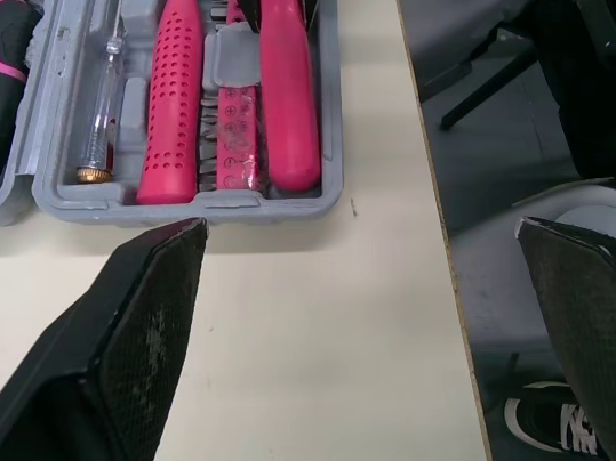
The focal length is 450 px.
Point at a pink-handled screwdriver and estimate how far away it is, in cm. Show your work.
Location: (169, 164)
Endpoints: (154, 58), (203, 60)
Span in the image = sqrt((203 - 154)^2 + (60 - 58)^2) = 49 px
Real span: about 2.1 cm
Distance = focal length * real span / span in the image = 450 * 2.1 / 49 = 19.3 cm
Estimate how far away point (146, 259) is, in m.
0.072
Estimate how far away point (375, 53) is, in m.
0.220
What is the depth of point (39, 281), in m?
0.177
